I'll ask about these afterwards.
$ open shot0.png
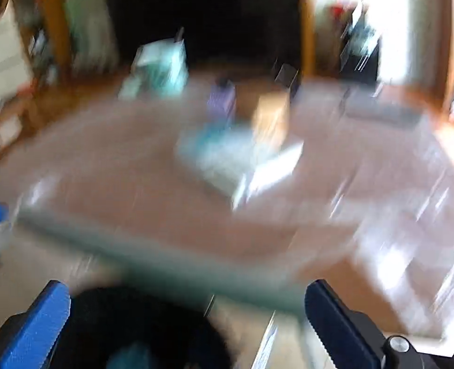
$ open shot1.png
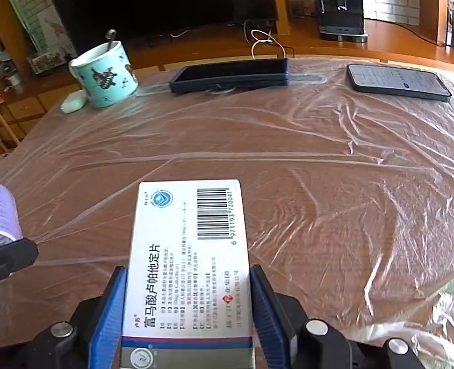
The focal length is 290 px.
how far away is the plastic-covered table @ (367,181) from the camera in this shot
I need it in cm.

Around 21.6 centimeters.

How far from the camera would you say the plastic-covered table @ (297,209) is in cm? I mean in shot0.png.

24.6 centimeters or so.

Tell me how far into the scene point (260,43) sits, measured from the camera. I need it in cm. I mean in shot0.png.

I'd say 145.6 centimeters.

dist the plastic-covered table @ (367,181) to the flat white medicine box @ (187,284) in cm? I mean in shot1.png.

Straight line: 17.7 centimeters.

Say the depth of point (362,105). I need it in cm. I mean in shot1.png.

Estimated at 28.6 centimeters.

